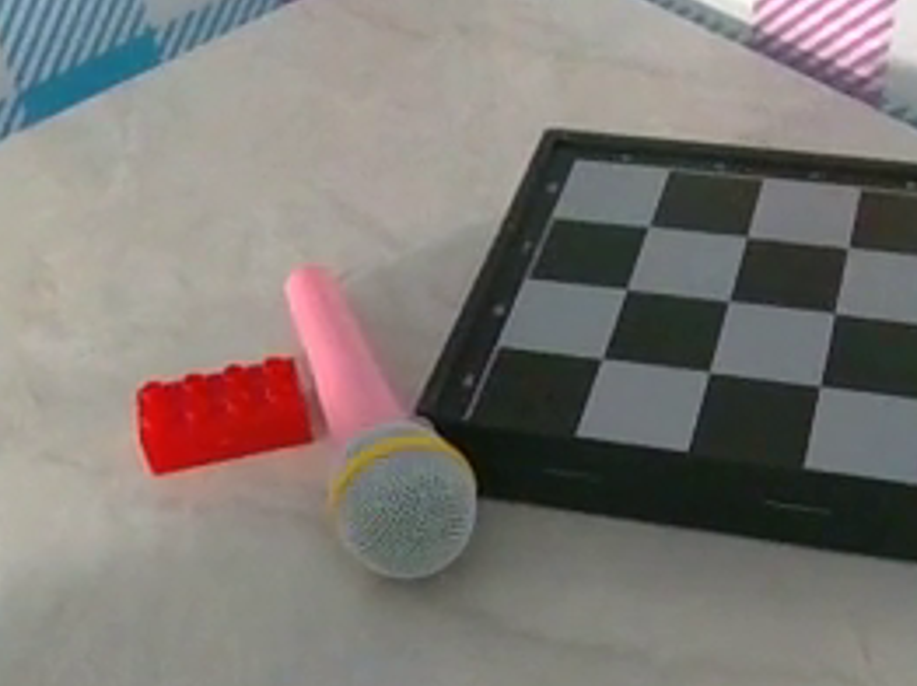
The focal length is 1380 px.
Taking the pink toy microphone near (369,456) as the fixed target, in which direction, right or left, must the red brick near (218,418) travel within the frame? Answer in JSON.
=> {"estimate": "right"}
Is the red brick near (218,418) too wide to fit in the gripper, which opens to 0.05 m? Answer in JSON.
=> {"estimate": false}
